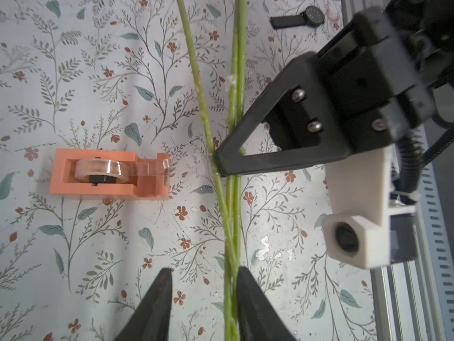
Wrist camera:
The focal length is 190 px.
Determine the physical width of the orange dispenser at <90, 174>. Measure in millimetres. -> That'd be about 45 millimetres.
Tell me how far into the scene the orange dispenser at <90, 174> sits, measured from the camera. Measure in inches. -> It's 7.0 inches away.
